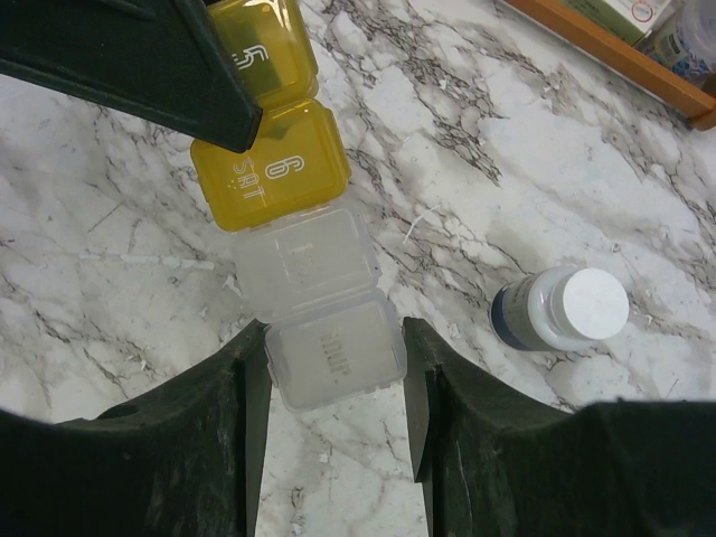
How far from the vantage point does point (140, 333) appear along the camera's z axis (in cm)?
29.0

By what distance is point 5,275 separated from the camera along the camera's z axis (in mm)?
287

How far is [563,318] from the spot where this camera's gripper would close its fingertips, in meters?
0.141

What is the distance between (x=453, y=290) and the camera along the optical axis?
0.316 meters

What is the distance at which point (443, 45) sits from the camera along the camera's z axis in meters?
0.350

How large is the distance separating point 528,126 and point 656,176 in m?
0.111

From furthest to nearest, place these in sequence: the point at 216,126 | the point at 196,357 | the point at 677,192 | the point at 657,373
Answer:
the point at 677,192
the point at 657,373
the point at 196,357
the point at 216,126

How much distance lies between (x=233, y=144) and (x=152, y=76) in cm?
2.5

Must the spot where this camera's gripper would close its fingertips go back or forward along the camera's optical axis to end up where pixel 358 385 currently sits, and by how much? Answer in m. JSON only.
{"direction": "back", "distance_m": 0.020}

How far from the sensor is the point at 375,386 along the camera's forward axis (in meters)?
0.130

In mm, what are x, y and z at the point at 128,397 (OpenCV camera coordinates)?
(-150, 82, 282)

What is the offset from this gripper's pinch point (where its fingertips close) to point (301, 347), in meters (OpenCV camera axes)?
(-0.010, 0.004, -0.021)

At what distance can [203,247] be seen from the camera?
30.4 cm

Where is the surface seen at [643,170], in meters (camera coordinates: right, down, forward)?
(0.227, -0.080, 0.349)

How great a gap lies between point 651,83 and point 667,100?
0.021m

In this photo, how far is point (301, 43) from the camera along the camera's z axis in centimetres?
11.6

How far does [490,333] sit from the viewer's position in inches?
12.32

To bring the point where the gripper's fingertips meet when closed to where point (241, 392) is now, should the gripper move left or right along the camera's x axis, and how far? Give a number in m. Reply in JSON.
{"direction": "left", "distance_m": 0.019}

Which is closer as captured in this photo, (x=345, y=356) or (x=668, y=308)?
(x=345, y=356)

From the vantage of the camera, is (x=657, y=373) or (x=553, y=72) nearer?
(x=657, y=373)

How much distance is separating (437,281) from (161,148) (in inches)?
8.63

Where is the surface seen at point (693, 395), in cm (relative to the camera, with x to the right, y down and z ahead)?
(24.5, 9.2, 32.0)

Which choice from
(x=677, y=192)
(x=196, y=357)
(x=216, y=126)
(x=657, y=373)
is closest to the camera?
(x=216, y=126)

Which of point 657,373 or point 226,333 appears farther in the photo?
point 657,373

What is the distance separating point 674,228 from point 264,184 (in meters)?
0.350

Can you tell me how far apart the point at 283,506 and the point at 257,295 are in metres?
0.209

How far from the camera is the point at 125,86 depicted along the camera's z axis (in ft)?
0.363
